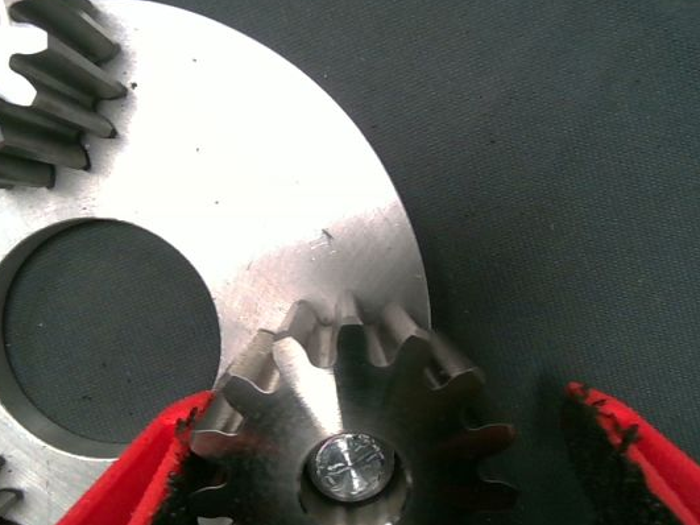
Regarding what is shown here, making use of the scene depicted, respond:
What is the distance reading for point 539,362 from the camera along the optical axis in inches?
4.26

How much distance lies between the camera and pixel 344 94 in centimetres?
10.3

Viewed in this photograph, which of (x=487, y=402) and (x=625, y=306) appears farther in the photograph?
(x=625, y=306)

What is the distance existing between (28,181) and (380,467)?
0.256ft

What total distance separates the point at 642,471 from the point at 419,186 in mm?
63

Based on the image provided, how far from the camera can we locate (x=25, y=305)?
106mm

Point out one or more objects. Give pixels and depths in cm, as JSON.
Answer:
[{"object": "plate", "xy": [264, 189], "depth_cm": 9.9}, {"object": "larger gear", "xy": [350, 474], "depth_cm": 7.7}]

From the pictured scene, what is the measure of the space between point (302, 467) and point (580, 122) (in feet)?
0.28

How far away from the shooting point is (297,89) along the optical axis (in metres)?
0.10

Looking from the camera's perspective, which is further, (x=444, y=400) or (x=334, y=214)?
(x=334, y=214)

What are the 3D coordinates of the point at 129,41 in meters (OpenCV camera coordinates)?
(-0.041, -0.041, 0.095)

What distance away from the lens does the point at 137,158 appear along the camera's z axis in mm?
98

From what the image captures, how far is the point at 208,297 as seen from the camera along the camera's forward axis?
106 mm

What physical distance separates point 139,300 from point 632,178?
107 millimetres

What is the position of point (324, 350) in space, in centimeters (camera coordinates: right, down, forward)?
(-0.4, 1.4, 8.3)

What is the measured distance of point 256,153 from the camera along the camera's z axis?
9.8 centimetres

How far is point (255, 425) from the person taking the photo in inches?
2.89
